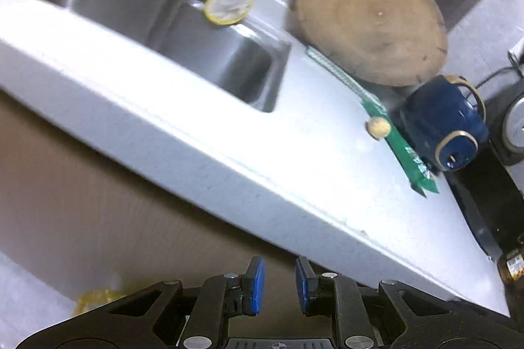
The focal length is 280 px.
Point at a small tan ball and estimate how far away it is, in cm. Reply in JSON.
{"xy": [378, 127], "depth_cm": 42.4}
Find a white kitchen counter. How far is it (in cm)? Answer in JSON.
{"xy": [211, 138], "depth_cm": 19.7}
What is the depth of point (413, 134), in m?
0.573
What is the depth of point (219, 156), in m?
0.189
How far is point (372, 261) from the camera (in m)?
0.253
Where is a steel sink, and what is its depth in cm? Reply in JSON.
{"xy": [189, 39], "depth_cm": 50.3}
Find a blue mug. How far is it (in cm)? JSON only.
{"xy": [442, 124], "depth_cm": 51.1}
